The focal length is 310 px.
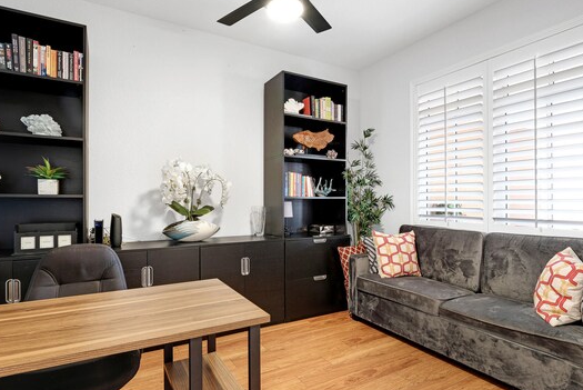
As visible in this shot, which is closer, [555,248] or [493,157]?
[555,248]

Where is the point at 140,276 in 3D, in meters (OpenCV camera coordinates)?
(-1.17, 0.63, 2.33)

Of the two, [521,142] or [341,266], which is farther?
[341,266]

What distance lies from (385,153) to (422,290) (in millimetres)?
1779

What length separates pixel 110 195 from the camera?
8.65 feet

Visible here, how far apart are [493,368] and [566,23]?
8.15ft

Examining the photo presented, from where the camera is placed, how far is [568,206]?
240 centimetres

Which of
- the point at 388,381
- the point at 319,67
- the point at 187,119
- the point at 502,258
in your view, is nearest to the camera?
the point at 388,381

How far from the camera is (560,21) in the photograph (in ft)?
8.08

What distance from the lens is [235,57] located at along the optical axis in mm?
3273

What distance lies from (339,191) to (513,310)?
6.43 feet

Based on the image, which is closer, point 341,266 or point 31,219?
point 31,219

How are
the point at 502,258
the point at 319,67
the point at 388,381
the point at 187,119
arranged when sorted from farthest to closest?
the point at 319,67
the point at 187,119
the point at 502,258
the point at 388,381

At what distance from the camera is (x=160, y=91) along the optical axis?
2.87 meters

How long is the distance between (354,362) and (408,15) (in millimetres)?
3002

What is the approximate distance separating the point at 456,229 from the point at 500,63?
1489 millimetres

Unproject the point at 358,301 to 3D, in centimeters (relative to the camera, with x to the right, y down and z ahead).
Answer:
(63, 102, 304)

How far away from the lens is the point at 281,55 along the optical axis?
357 cm

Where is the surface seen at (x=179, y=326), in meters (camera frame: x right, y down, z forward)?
(-0.38, 0.45, 1.04)

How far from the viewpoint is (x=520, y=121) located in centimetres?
266

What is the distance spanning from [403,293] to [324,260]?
89cm

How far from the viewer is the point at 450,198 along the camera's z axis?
10.4 ft

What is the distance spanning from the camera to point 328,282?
3.29 metres
